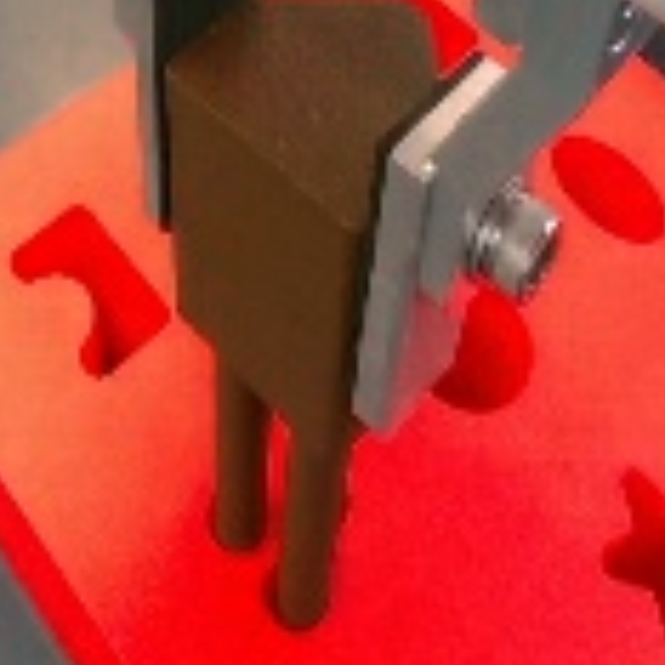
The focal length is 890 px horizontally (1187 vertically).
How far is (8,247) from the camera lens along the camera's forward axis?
237 millimetres

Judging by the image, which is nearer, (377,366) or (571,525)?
(377,366)

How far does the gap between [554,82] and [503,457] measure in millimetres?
136

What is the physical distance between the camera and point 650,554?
0.795ft

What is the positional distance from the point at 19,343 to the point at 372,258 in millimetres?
131

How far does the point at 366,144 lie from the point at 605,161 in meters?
0.184

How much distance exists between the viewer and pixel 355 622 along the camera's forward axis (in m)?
0.201

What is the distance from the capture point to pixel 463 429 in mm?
231

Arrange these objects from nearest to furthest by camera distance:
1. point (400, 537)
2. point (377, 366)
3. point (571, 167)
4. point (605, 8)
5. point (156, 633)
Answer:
point (605, 8) → point (377, 366) → point (156, 633) → point (400, 537) → point (571, 167)

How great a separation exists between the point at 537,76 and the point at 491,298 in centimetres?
15.8

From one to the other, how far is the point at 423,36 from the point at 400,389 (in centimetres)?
4.3

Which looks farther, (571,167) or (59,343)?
(571,167)

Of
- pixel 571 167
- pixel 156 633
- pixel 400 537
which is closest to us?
pixel 156 633

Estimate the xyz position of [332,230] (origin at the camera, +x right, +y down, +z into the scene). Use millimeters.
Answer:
(0, -10, 122)

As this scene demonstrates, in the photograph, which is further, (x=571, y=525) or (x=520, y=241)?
(x=571, y=525)

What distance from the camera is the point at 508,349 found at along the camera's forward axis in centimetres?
25.9

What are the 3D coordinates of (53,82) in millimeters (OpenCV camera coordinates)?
(-108, -73, 343)

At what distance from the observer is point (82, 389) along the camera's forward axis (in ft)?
0.718

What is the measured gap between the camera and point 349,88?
0.445 ft

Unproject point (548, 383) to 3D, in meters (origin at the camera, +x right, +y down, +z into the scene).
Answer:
(0.056, 0.011, 0.243)

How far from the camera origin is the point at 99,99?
0.883 feet

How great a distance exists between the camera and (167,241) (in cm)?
24.7

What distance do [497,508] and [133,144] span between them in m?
0.130
